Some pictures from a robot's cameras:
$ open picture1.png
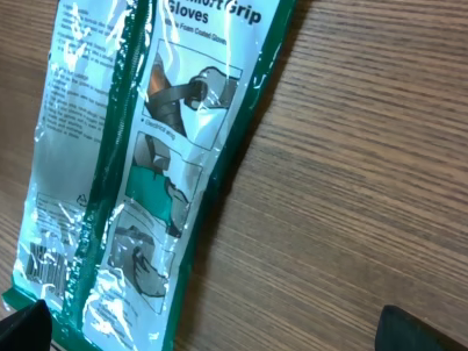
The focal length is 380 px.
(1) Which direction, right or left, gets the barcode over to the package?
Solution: right
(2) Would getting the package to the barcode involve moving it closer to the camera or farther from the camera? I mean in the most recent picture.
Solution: farther
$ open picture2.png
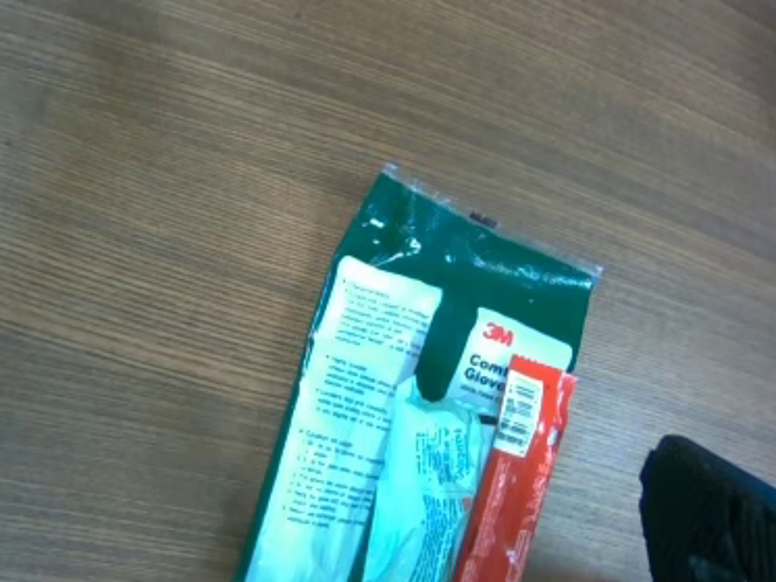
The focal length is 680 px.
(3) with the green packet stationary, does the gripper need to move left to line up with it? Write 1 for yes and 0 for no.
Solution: 0
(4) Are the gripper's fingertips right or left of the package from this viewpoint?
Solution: left
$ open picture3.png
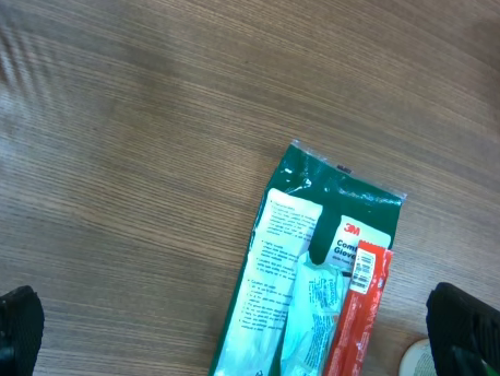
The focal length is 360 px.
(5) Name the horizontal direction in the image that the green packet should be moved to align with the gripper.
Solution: left
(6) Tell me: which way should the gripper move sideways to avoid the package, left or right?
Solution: left
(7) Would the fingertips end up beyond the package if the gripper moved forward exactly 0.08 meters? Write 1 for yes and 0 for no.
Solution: 0
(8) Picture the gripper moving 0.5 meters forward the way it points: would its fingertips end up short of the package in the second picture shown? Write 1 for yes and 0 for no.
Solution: 0
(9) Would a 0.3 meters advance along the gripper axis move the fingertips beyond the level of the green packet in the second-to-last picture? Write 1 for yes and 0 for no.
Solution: 1
